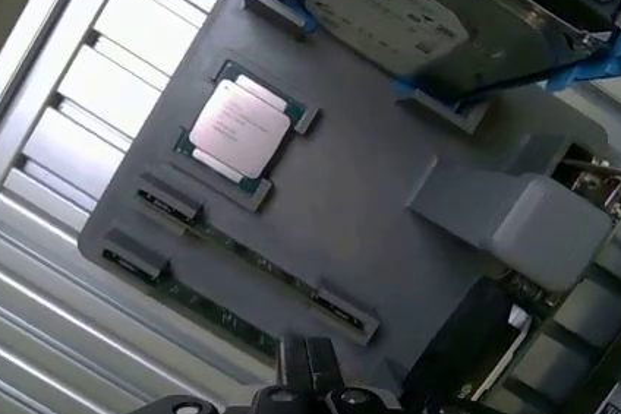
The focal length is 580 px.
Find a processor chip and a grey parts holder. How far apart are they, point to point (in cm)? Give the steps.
Processor chip: pixel (239, 130), depth ≈ 29.4 cm
Grey parts holder: pixel (330, 245), depth ≈ 31.4 cm
Gap across the image ≈ 7.7 cm
Depth gap = 31.4 − 29.4 = 2.0 cm
Total distance = √(gap across the image² + depth gap²) = √(7.7² + 2.0²) = 8.0 cm
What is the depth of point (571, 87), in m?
0.311
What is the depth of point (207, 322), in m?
0.324
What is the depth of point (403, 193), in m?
0.310
